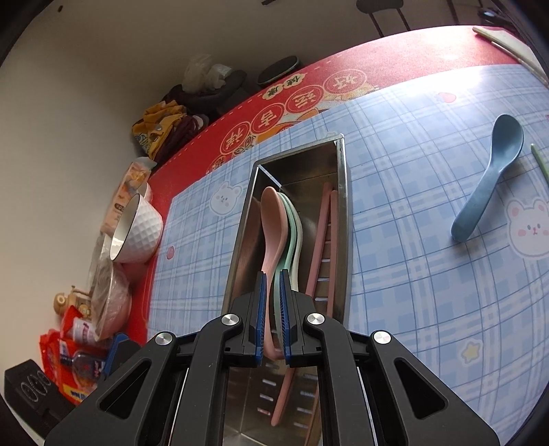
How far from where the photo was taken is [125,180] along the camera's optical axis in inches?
22.69

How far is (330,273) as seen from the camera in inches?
6.11

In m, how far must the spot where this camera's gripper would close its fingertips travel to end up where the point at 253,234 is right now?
0.069

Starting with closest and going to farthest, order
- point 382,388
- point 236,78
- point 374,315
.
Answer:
point 382,388 < point 374,315 < point 236,78

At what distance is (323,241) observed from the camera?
0.569ft

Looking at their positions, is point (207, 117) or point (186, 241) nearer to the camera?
point (186, 241)

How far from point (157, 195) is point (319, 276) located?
19.12 inches

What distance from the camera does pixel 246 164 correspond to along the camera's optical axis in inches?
11.63

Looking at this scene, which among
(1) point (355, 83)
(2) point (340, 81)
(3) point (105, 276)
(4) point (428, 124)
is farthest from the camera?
(3) point (105, 276)

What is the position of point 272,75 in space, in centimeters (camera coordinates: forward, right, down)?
(77.5, 0.9, -68.7)

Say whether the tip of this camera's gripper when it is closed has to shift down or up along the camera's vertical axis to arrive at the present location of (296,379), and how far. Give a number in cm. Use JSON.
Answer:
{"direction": "down", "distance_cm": 8.2}

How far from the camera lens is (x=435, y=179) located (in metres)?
0.133

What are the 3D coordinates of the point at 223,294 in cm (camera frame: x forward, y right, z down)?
(21.9, -5.2, 7.2)

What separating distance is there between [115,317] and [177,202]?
26.6 cm

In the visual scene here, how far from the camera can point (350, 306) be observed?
14.0 centimetres

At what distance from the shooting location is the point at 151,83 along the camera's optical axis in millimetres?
871

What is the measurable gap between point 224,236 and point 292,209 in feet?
0.370

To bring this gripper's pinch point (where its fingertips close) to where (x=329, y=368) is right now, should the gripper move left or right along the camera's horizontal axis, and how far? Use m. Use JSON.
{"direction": "right", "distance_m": 0.017}

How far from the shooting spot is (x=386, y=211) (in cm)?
15.2

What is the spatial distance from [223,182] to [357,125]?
8.06 inches

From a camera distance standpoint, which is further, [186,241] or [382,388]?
[186,241]

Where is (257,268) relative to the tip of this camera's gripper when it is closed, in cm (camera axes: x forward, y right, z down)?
(5.8, -1.3, -0.1)

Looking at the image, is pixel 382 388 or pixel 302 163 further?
pixel 302 163

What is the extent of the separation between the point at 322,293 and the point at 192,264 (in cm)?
18.9

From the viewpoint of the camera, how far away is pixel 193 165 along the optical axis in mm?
426

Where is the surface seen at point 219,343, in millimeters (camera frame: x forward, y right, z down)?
(65, -18, 41)

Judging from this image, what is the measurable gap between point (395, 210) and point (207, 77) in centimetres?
97.0
